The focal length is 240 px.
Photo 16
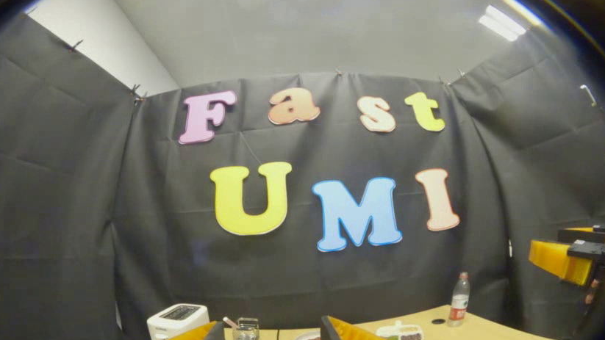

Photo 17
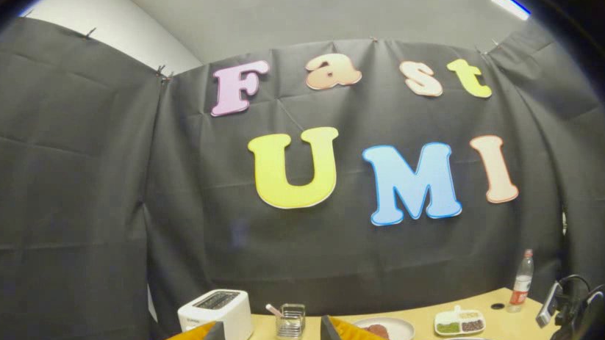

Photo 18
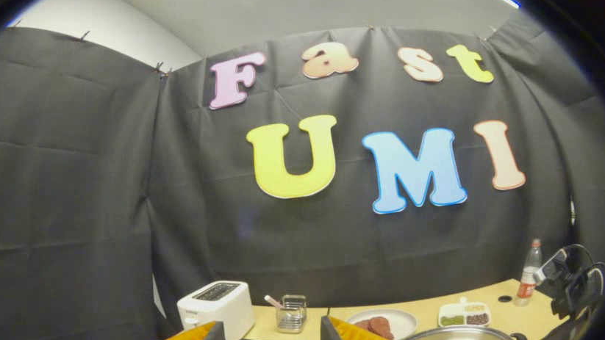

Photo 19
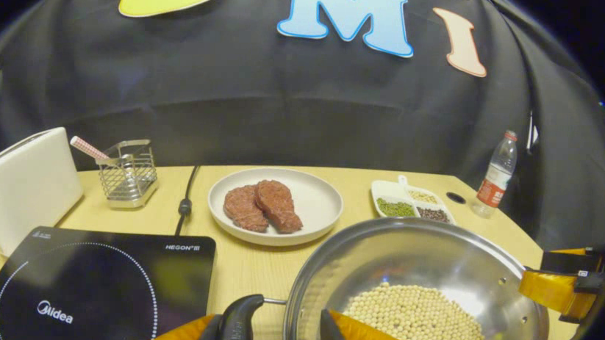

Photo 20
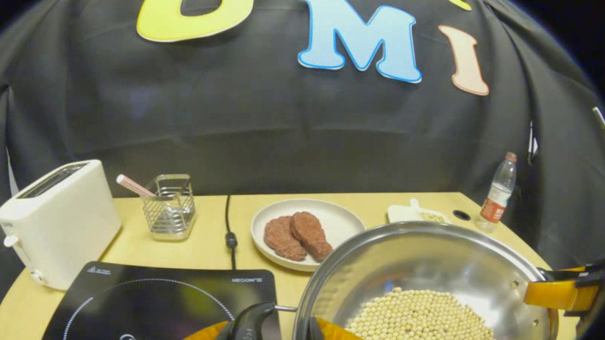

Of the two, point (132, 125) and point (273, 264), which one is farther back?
point (132, 125)
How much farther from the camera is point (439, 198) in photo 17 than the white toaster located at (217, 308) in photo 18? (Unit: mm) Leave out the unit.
353
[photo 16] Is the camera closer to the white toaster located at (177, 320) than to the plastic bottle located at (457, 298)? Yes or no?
yes
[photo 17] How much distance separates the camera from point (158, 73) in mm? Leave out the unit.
1218
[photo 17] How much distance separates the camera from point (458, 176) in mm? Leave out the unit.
804
